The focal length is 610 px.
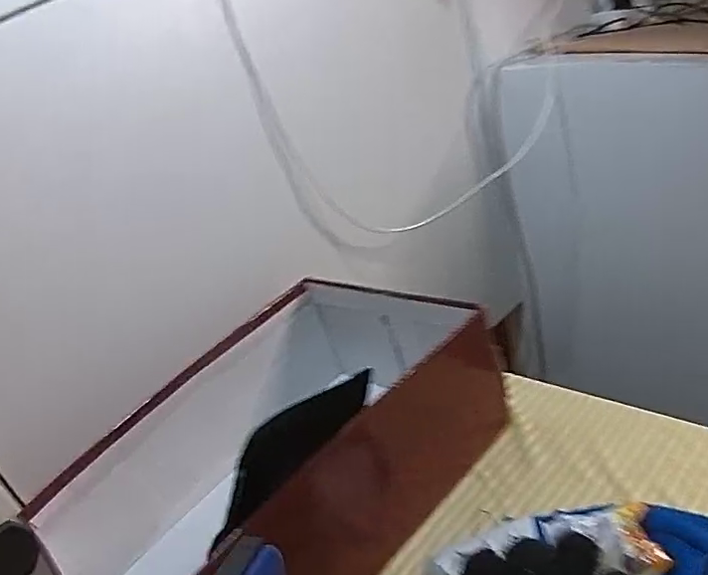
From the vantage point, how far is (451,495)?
15.40 inches

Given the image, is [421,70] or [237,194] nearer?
[237,194]

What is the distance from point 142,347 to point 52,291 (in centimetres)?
9.0

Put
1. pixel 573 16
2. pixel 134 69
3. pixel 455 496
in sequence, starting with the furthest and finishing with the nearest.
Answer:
1. pixel 573 16
2. pixel 134 69
3. pixel 455 496

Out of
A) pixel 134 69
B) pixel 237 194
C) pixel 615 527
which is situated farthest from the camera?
pixel 237 194

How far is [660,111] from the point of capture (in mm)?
544

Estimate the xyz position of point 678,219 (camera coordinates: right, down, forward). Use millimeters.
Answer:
(335, -81, 580)

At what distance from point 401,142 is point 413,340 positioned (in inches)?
9.80

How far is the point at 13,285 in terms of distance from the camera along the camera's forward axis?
395mm

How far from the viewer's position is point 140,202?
1.498ft

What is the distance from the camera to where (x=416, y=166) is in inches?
25.40

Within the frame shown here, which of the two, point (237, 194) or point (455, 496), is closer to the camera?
point (455, 496)

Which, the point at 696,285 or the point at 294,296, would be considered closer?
the point at 294,296

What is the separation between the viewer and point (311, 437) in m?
0.331

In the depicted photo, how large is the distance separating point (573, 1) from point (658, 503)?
71.8 cm

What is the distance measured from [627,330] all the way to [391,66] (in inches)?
16.61

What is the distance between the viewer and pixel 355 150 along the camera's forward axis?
0.587 m

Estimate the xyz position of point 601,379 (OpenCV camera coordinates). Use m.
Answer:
(0.330, 0.121, 0.770)

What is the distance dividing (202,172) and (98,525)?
0.928 feet

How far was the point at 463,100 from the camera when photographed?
673 millimetres

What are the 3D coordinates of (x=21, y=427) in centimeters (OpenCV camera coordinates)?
(-25.6, 9.1, 40.7)

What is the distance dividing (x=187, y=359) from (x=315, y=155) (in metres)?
0.213

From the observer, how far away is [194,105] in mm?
471
